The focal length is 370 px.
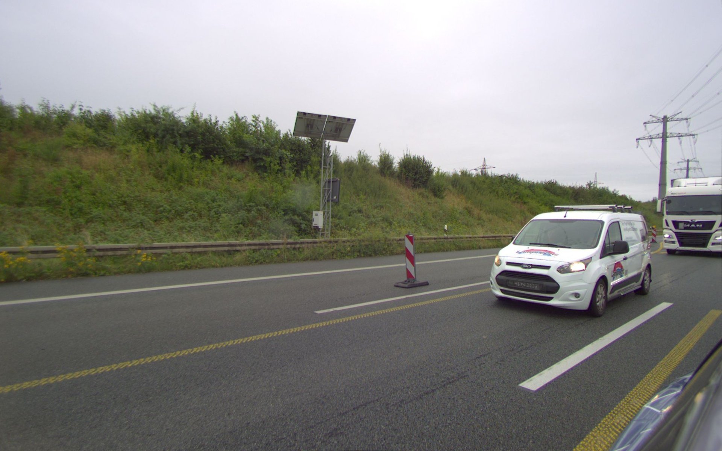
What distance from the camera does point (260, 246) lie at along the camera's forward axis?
13400 millimetres

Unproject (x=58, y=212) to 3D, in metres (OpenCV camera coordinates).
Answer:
(-10.85, -0.31, 13.58)

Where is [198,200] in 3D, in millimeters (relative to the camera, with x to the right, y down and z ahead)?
(-7332, -948, 17330)

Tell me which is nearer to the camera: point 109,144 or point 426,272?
point 426,272

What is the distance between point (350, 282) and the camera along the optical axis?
8.97 m

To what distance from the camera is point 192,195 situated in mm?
17705

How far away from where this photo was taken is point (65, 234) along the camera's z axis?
12.1 m

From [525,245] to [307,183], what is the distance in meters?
19.0

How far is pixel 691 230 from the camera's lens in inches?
725

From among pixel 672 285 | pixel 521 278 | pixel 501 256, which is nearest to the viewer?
pixel 521 278

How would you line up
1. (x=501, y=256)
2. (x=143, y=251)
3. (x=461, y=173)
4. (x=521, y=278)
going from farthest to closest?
(x=461, y=173), (x=143, y=251), (x=501, y=256), (x=521, y=278)

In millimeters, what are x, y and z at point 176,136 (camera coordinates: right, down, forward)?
(-9560, -4372, 19908)

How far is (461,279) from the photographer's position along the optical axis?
31.5 feet

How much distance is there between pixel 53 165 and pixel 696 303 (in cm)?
2181

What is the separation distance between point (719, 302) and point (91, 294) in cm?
1222

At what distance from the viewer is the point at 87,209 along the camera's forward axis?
13873mm

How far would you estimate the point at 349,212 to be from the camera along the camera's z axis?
73.7ft

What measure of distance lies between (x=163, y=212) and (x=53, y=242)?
4744 mm

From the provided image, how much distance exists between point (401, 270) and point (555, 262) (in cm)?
570

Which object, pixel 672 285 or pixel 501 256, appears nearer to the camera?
pixel 501 256

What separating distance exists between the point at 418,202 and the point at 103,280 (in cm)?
2426

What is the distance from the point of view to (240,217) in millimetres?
16797
